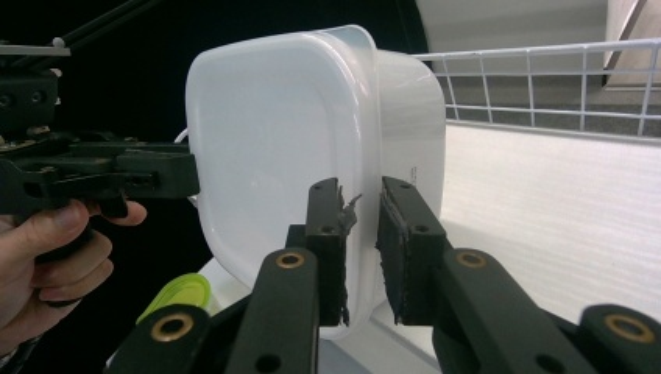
Is the surface at (298, 61) located more distant from the camera compared to the surface at (554, 271)? Yes or no?
No
the camera and the surface at (56, 144) less than 50cm apart? Yes or no?
Yes
what depth is the surface at (173, 42) at
(Unit: cm) Leave out the unit.
106.9
